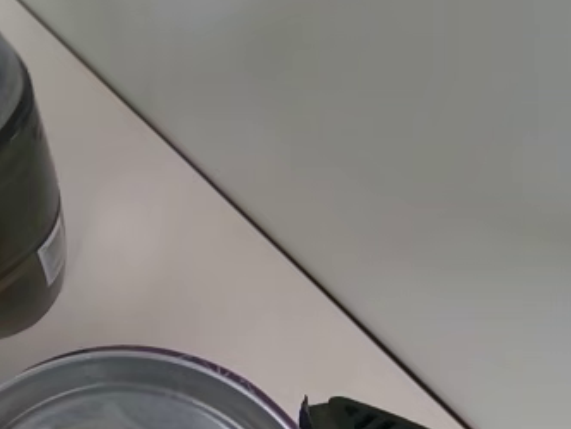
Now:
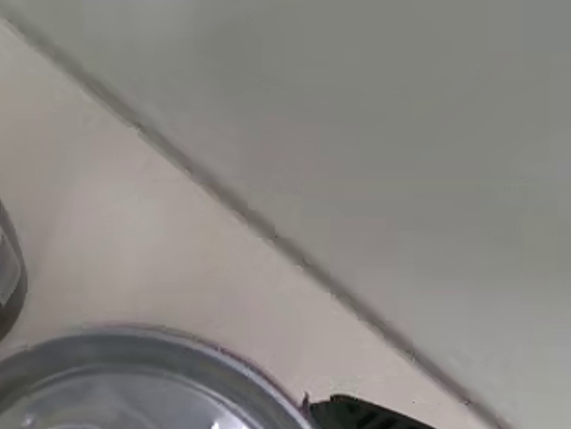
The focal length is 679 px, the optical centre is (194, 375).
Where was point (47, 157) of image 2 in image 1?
[88, 162]
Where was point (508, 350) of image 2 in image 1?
[477, 361]
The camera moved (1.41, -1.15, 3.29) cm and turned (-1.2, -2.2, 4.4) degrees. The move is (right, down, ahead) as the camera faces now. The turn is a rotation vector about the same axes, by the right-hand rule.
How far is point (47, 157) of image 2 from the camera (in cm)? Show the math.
In image 1: (88, 162)
Lens distortion: small
With the camera's turn undone = (88, 162) rotated by (1.2, 2.2, -4.4) degrees = (97, 155)
Disparity in x = 97 - 47 = 50 px
Pixels from centre = 97 - 194 = -97 px
Depth = (focal length * move right - pixels from centre * move ahead) / disparity = (679 * 1.41 - (-97) * 3.29) / 50 = (957.39 - (-319.13)) / 50 = 1276.52 / 50 = 25.5 cm
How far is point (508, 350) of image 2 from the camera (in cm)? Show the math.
In image 1: (477, 361)
Lens distortion: small
With the camera's turn undone = (477, 361) rotated by (1.2, 2.2, -4.4) degrees = (506, 323)
Disparity in y = 323 - 350 = -27 px
Pixels from centre = 323 - 375 = -52 px
Depth = (focal length * move down - pixels from centre * move ahead) / disparity = (679 * (-1.15) - (-52) * 3.29) / (-27) = (-780.85 - (-171.08)) / (-27) = -609.77 / (-27) = 22.6 cm
